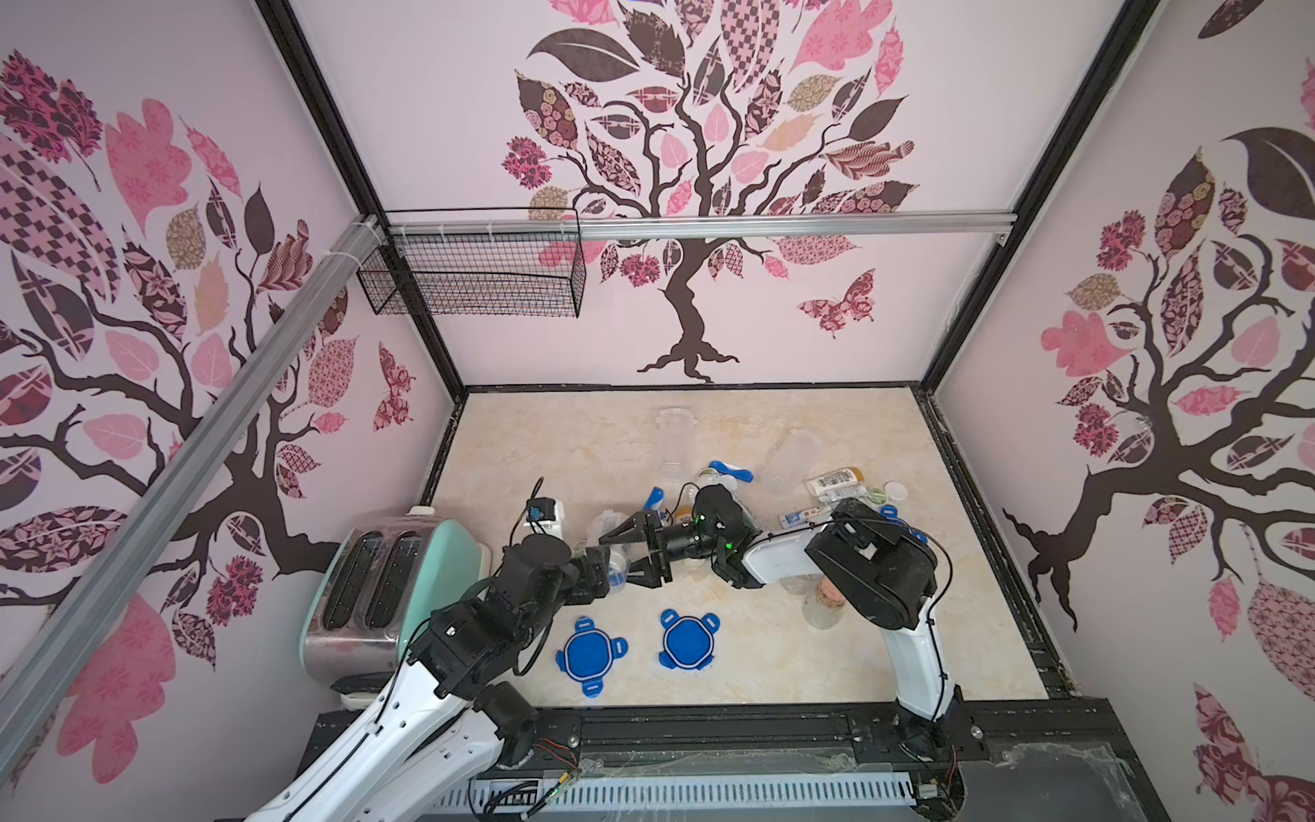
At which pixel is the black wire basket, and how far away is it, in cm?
(528, 273), 81.8 cm
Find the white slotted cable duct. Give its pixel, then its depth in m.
(586, 789), 0.717 m
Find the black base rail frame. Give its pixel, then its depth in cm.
(963, 757), 74.0 cm
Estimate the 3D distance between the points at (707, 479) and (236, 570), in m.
0.748
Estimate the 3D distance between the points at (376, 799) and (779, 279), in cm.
105.5
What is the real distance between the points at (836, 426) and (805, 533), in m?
0.600
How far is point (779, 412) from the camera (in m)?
1.190
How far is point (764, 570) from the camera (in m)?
0.706
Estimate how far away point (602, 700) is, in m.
0.796
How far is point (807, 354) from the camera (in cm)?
122.6
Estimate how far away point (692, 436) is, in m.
1.124
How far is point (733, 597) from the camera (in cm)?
90.2
